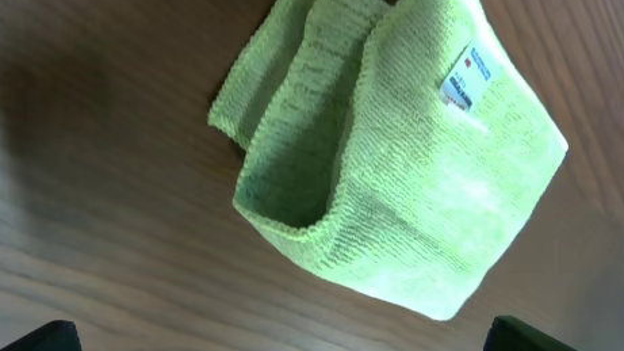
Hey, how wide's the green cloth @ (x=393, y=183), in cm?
11.5
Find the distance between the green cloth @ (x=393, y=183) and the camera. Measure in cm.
16.5
